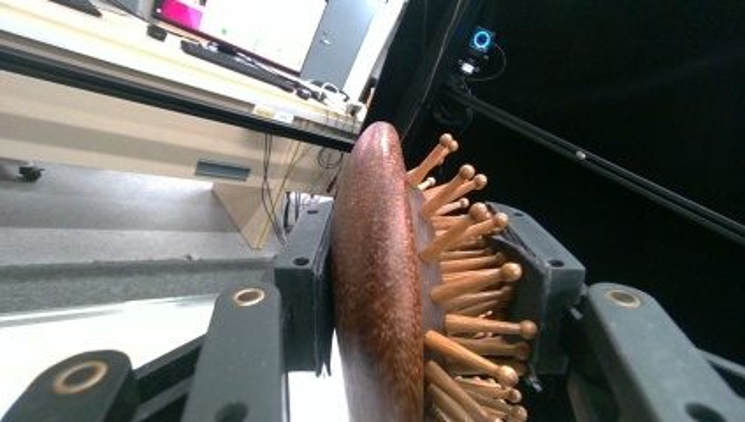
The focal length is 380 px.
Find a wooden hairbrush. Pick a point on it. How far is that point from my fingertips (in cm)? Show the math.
Where the fingertips would meet: at (406, 236), depth ≈ 11.4 cm
Wooden hairbrush: at (433, 364), depth ≈ 8.1 cm
Ahead = object depth − fingertip depth = 8.1 − 11.4 = -3.3 cm
Right of the fingertips ≈ 0.3 cm
Down from the fingertips ≈ 2.5 cm
Straight-line distance = √(ahead² + right² + down²) = √((-3.3)² + 0.3² + 2.5²) = 4.2 cm
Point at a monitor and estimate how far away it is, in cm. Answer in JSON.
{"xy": [264, 29], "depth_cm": 158.5}
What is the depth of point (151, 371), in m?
0.063
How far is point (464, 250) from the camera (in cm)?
10.1
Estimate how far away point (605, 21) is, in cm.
111.2
